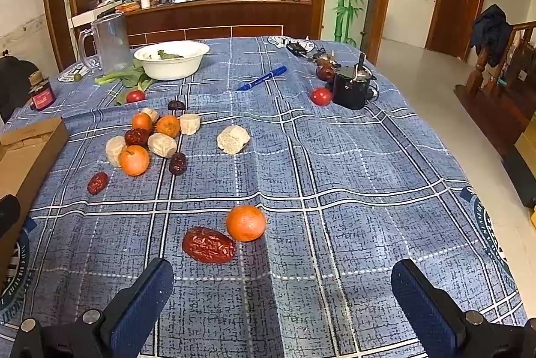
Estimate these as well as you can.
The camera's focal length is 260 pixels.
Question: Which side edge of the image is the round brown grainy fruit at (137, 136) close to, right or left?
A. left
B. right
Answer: A

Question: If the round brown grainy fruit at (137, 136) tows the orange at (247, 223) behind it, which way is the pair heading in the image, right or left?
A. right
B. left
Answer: B

